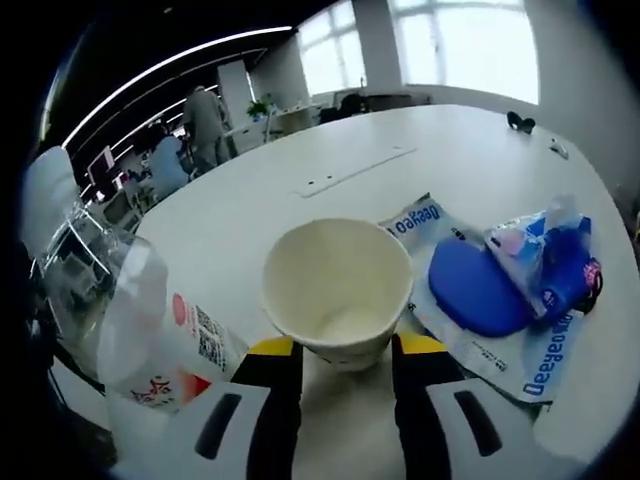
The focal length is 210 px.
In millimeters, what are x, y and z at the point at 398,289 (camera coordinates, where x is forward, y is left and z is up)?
(98, -28, -20)

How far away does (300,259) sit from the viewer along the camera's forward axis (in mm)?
111

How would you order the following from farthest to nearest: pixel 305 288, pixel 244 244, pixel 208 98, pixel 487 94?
pixel 208 98, pixel 487 94, pixel 244 244, pixel 305 288

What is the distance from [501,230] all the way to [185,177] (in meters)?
2.40

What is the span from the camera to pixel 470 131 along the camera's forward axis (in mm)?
534

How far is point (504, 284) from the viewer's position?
5.27 inches

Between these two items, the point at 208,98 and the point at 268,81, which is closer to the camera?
the point at 208,98

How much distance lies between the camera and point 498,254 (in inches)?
5.62

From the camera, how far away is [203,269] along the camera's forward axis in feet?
0.77

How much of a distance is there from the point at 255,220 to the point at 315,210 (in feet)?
0.31

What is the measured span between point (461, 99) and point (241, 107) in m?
4.79

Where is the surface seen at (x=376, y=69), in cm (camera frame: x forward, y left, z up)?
(212.9, -49.9, 244.1)

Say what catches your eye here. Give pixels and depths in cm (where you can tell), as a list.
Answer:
- paper cup (338, 290): 12.2 cm
- clear bag (150, 330)
- counter (300, 150): 55.3 cm
- blue pouch (475, 290): 13.8 cm

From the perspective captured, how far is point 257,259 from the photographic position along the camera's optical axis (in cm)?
23.1

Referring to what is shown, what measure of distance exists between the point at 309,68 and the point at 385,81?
1.94 m

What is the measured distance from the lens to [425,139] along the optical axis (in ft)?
1.56

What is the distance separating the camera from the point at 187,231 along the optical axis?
12.93 inches

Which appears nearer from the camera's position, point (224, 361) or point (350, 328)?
point (224, 361)
